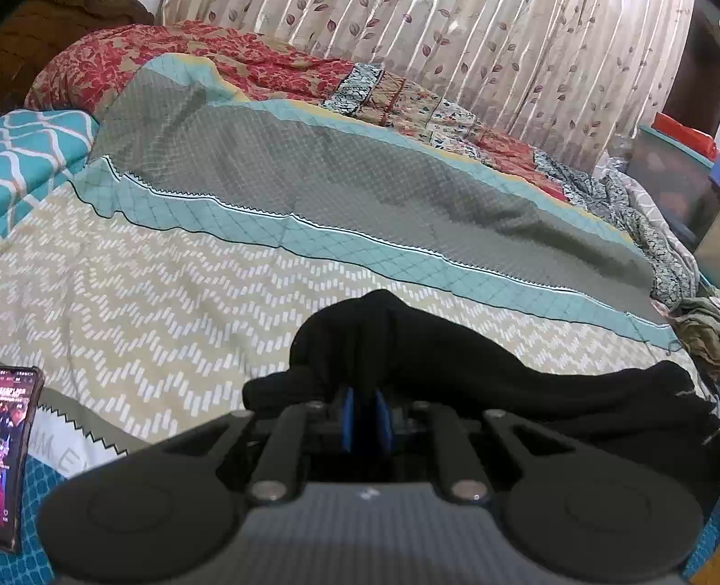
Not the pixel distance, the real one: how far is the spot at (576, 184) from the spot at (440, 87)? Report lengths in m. ~0.636m
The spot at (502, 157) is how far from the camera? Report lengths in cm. ~93.6cm
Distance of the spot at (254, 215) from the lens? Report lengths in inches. ~18.2in
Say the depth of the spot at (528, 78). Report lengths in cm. ~103.9cm
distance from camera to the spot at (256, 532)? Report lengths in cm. ~4.4cm
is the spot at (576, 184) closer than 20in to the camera no
